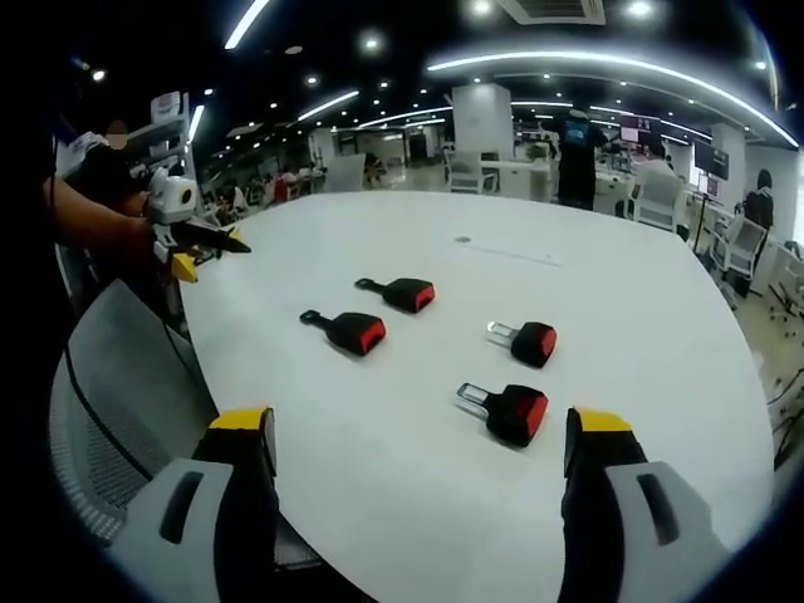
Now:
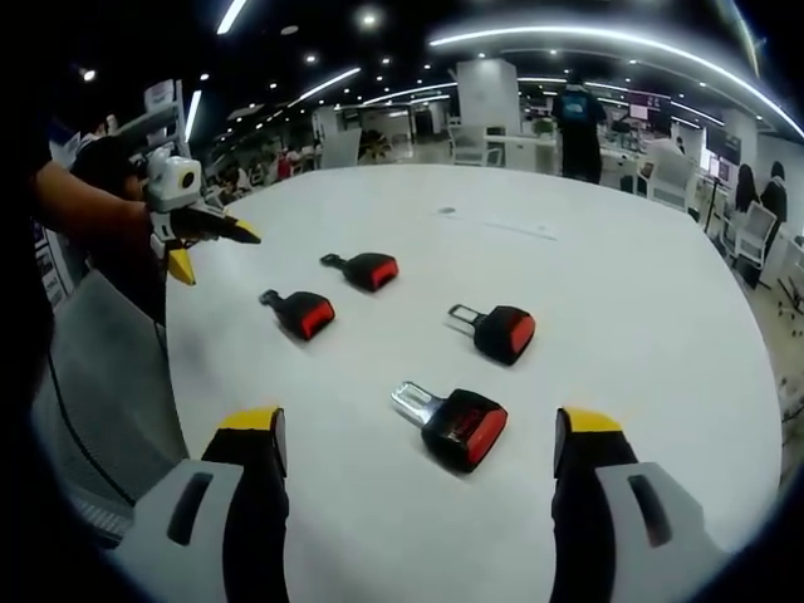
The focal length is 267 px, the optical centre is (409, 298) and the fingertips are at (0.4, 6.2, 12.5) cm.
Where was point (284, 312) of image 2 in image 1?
[335, 330]
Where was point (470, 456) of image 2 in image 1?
[528, 431]
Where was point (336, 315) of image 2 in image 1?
[386, 333]
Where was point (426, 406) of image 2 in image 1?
[485, 400]
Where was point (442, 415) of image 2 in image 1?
[502, 404]
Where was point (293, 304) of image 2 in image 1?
[344, 324]
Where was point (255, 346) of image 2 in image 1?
[307, 361]
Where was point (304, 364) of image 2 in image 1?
[364, 375]
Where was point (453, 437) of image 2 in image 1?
[514, 418]
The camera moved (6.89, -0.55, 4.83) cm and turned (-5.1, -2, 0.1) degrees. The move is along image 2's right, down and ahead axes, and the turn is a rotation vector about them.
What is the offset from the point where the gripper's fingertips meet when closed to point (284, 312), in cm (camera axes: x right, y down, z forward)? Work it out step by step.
Match in image 1: (335, 330)
Lens distortion: too large to triangulate
Estimated depth ≈ 29.1 cm
Right of the camera ≈ -14.8 cm
Down from the camera ≈ 1.6 cm
Offset = (right, down, depth) - fingertips = (-14.8, 1.6, 29.1) - (0.4, 6.2, 12.5) = (-15.2, -4.6, 16.6) cm
Between the fingers? no
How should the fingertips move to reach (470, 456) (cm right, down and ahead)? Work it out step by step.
Match in image 1: (528, 431)
Lens distortion: too large to triangulate
Estimated depth ≈ 14.6 cm
Right of the camera ≈ 3.9 cm
Down from the camera ≈ 10.1 cm
Offset = (right, down, depth) - fingertips = (3.9, 10.1, 14.6) - (0.4, 6.2, 12.5) = (3.5, 3.9, 2.1) cm
Between the fingers? no
